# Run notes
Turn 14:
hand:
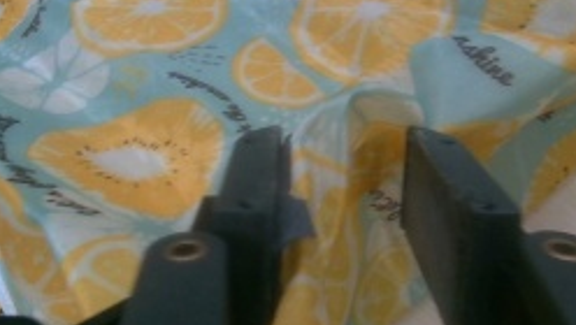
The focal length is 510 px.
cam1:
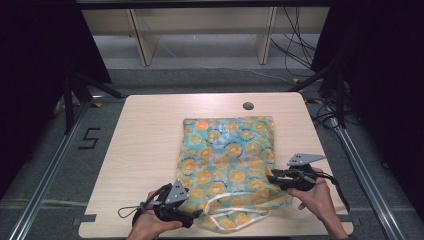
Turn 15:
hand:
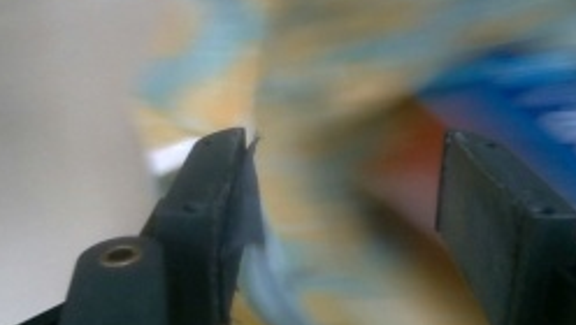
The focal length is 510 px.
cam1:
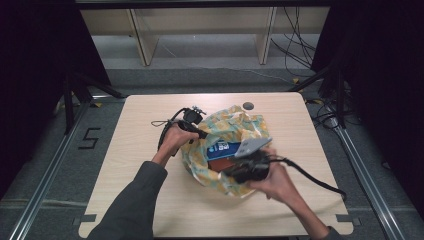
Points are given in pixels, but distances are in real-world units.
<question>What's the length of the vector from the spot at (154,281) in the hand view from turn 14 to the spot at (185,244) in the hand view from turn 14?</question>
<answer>Just about 0.8 cm.</answer>
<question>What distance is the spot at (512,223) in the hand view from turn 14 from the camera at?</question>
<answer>It's about 7.2 cm away.</answer>
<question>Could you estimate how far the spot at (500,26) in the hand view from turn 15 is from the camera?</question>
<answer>Maybe 21.7 cm.</answer>
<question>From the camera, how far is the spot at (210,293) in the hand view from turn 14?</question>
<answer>Its depth is about 6.2 cm.</answer>
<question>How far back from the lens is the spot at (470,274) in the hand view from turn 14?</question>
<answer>7.3 cm.</answer>
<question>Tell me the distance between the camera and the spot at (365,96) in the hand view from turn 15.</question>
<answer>Depth: 21.5 cm.</answer>
